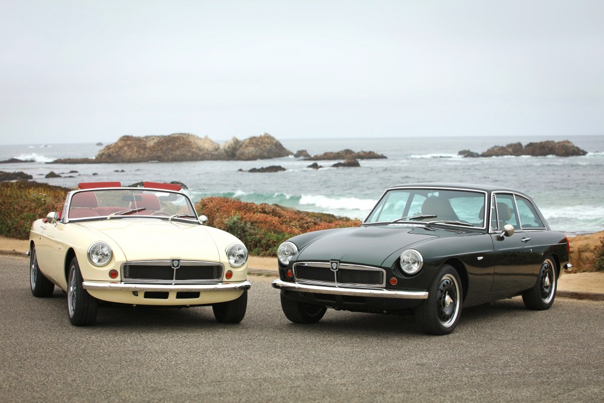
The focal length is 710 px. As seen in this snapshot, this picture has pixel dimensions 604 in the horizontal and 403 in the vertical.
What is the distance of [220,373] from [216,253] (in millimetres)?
2311

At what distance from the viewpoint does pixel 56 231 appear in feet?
29.3

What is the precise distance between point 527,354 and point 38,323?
205 inches

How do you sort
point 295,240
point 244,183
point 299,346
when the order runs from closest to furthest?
point 299,346
point 295,240
point 244,183

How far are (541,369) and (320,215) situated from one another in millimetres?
20643

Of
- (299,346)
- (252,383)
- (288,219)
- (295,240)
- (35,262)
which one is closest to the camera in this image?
(252,383)

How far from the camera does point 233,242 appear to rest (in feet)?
27.1

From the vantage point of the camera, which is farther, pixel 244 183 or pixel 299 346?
pixel 244 183

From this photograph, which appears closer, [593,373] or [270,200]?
[593,373]

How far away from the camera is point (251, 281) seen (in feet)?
39.7

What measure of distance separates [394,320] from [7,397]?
15.6 feet

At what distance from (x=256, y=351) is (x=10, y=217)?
1547 cm

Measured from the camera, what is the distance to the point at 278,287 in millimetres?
8070

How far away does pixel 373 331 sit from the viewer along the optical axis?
25.8ft

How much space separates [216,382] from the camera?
18.1 feet

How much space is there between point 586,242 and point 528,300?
32.9ft

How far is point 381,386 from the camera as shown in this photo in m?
5.43

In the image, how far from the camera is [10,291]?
10.3 m

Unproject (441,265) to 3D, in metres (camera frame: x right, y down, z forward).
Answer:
(1.45, 0.66, 7.44)

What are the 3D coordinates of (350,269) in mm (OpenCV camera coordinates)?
(502, 708, 7457)

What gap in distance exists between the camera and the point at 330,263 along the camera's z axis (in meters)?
7.59

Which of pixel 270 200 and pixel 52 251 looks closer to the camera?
pixel 52 251

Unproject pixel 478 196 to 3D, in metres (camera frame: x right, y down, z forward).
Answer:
(2.20, -0.06, 8.90)
